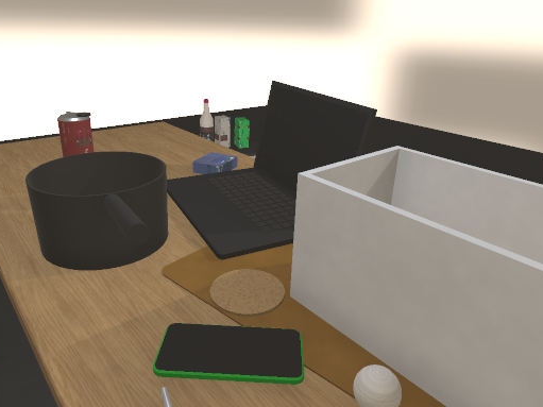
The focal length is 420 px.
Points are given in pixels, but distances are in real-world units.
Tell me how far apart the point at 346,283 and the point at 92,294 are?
0.322m

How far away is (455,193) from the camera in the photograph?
1.808 feet

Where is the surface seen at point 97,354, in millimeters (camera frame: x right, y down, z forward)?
(-185, 160, 451)

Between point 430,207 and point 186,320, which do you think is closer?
point 186,320

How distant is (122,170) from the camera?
73.4 centimetres

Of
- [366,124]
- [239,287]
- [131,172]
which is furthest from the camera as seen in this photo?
[131,172]

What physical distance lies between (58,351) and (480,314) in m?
0.417

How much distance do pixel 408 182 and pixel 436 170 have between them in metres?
0.046

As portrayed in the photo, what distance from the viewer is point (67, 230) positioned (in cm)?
56.4

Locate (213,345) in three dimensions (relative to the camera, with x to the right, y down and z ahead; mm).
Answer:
(-62, 152, 456)

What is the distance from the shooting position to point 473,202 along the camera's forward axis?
1.759 feet

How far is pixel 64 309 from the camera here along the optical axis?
0.513 meters

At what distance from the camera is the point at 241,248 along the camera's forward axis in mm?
638

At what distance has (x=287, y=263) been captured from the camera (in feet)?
2.061

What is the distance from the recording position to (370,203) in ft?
1.371

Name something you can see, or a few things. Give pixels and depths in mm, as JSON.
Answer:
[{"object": "box", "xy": [214, 164], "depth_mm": 949}, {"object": "ball", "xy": [377, 390], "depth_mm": 377}, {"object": "pot", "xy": [87, 219], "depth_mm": 558}, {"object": "phone", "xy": [231, 354], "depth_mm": 446}]

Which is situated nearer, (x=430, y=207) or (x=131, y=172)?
(x=430, y=207)

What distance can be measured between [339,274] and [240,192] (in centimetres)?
39.5
